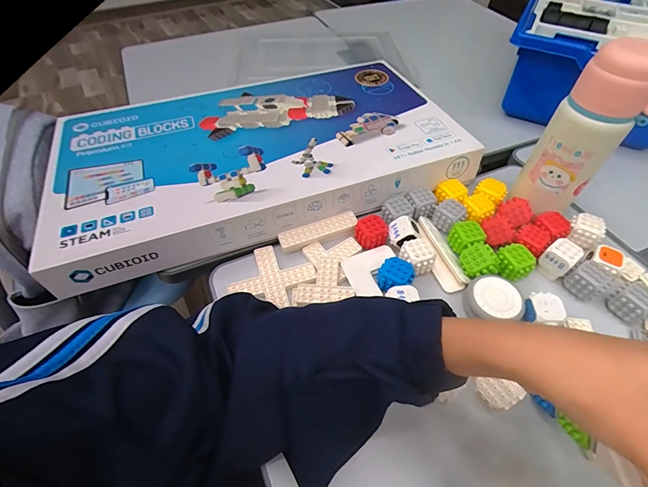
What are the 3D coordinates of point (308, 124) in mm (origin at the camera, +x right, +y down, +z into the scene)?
(-23, -176, 502)

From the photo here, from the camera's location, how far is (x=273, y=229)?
0.42m

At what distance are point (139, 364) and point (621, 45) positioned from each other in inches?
19.36

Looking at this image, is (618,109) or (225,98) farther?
(225,98)

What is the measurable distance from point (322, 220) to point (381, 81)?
0.31m

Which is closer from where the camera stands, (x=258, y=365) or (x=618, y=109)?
(x=258, y=365)

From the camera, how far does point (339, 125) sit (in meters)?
0.49

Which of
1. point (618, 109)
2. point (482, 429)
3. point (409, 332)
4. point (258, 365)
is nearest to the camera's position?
point (409, 332)

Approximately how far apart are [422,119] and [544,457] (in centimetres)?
42.3

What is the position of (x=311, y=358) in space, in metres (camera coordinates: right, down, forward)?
(-0.009, 0.078, 0.230)

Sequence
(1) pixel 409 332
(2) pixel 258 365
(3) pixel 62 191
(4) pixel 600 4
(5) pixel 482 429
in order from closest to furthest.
(1) pixel 409 332, (2) pixel 258 365, (5) pixel 482 429, (3) pixel 62 191, (4) pixel 600 4

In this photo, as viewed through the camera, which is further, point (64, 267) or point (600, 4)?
point (600, 4)

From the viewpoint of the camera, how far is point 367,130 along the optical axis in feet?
1.60

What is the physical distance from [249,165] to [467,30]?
0.94m

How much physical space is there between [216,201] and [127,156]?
0.513ft

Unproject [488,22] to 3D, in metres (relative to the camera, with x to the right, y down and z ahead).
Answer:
(0.499, -0.673, 1.035)

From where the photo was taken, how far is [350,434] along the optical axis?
0.24 metres

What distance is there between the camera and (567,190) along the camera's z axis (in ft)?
1.33

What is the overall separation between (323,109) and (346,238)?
21.9cm

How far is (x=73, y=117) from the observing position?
0.49 metres

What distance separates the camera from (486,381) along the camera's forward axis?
0.31 metres

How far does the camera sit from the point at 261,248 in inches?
16.52

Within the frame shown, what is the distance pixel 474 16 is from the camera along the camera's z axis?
1.06 meters
